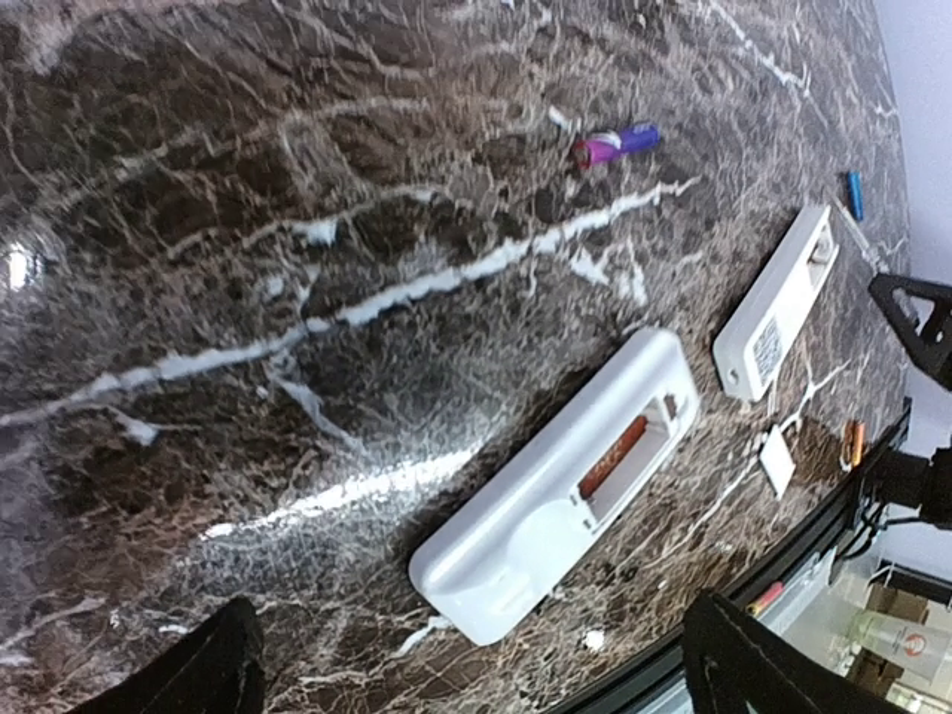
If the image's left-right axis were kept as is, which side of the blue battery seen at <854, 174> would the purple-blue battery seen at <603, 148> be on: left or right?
left
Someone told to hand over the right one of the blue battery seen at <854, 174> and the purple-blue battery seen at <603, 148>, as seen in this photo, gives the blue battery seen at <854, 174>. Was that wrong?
no
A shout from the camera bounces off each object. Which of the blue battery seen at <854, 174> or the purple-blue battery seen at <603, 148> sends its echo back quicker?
the purple-blue battery
